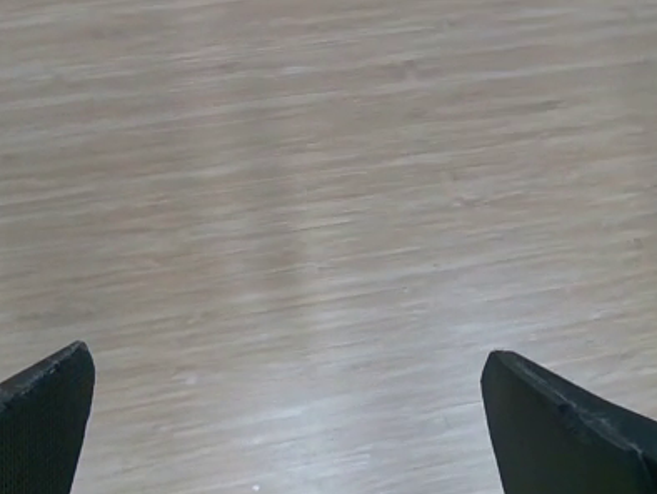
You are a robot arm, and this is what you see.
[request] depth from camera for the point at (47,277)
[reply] 35.1 centimetres.
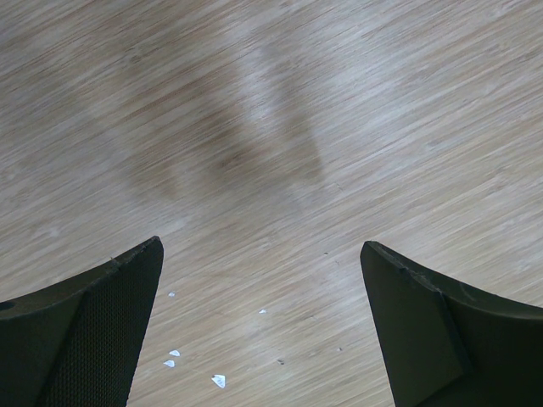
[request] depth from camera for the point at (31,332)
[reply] 6.6 centimetres.
